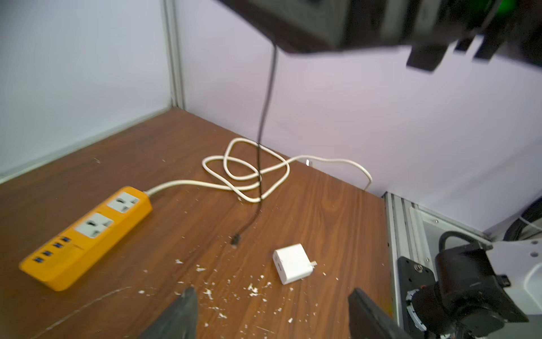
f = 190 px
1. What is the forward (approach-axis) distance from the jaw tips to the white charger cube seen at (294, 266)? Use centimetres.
16.2 centimetres
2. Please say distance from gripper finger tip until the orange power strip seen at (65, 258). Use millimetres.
314 millimetres
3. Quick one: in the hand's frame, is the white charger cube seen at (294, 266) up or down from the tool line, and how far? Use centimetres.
16.8 centimetres down
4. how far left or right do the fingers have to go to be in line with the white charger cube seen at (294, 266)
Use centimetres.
3.8 centimetres right
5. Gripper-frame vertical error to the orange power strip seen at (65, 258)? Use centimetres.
10.4 centimetres down
